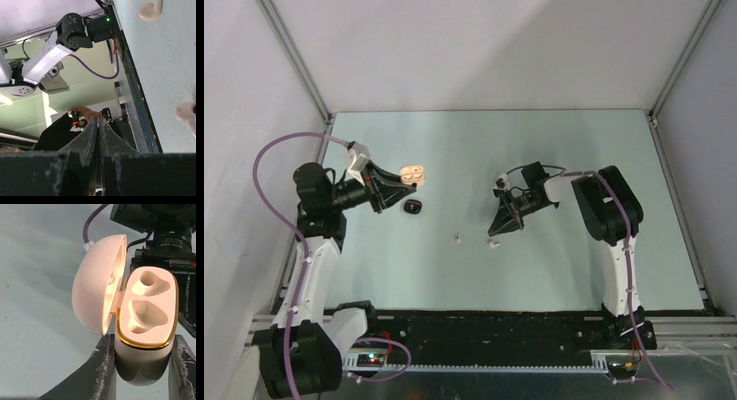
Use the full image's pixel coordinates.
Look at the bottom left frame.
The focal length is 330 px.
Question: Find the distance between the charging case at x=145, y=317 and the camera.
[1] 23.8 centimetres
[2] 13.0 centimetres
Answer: [2] 13.0 centimetres

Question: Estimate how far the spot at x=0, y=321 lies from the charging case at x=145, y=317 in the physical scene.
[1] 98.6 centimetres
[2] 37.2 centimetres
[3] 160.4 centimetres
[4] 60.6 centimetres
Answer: [2] 37.2 centimetres

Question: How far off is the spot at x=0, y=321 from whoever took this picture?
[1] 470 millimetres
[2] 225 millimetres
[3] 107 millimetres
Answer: [1] 470 millimetres

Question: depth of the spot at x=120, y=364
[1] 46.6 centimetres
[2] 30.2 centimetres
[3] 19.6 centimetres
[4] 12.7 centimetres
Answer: [4] 12.7 centimetres

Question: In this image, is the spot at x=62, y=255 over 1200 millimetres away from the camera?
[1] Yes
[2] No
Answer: [2] No

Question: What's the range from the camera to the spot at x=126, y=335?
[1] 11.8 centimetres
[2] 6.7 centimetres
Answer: [1] 11.8 centimetres

